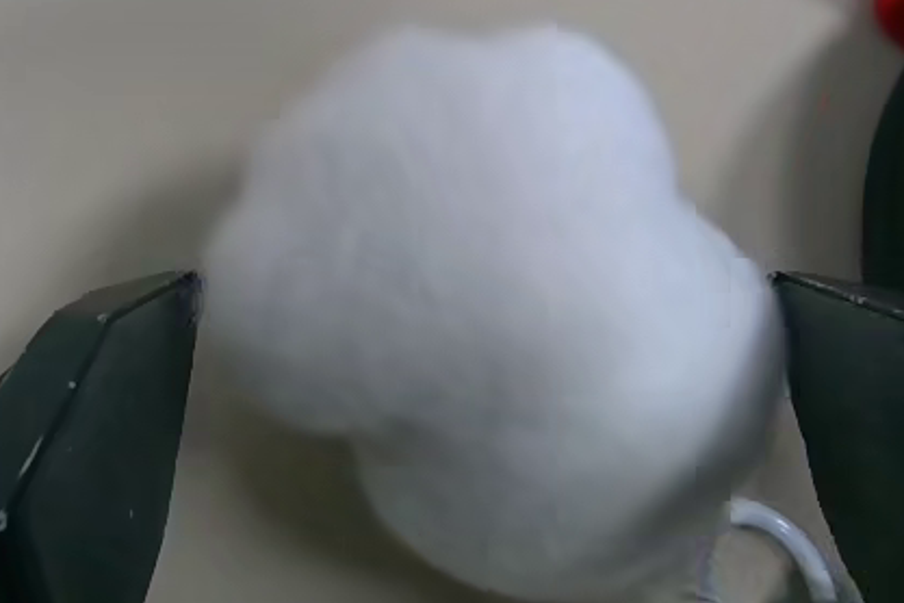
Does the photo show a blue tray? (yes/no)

No.

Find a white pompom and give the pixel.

column 495, row 322

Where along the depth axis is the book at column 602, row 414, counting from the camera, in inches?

Not found.

